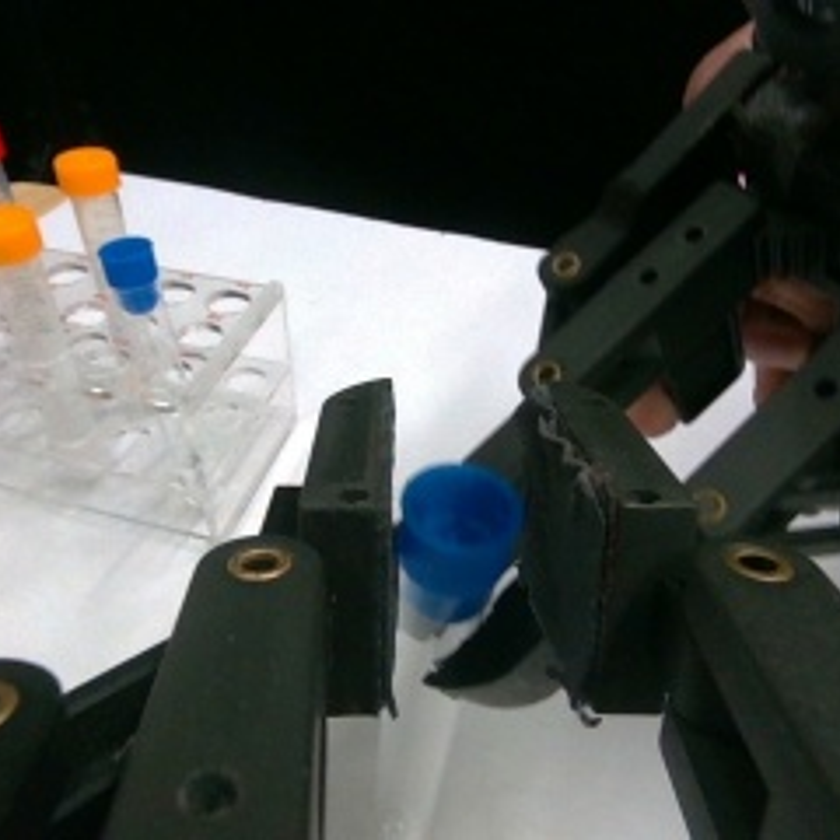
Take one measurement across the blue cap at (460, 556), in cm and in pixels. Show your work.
Actual size ~ 2.2 cm
Edges: (460, 467), (460, 617)
Size in pixels = 617 - 467 = 150 px
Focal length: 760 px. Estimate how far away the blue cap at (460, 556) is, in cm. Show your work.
Depth = focal length * actual size / size in pixels = 760 * 2.2 / 150 = 11.1 cm
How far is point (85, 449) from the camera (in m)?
0.294
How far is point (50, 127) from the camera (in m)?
1.379
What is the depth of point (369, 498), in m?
0.076
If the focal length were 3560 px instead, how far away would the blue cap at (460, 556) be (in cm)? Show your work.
Depth = focal length * actual size / size in pixels = 3560 * 2.2 / 150 = 52.2 cm
